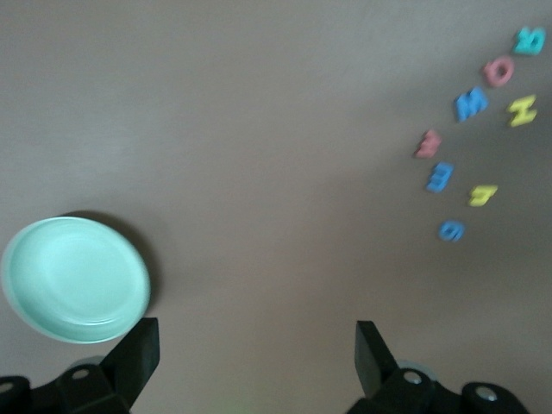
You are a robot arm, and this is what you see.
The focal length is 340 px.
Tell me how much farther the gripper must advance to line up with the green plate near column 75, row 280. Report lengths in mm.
321 millimetres

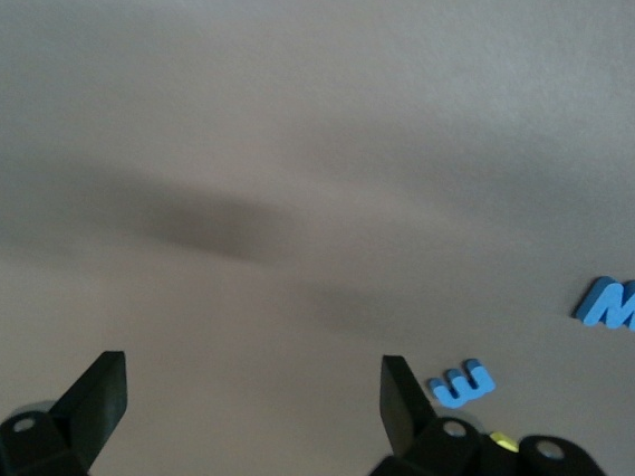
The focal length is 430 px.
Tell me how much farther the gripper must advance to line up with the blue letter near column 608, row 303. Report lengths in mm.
100 millimetres

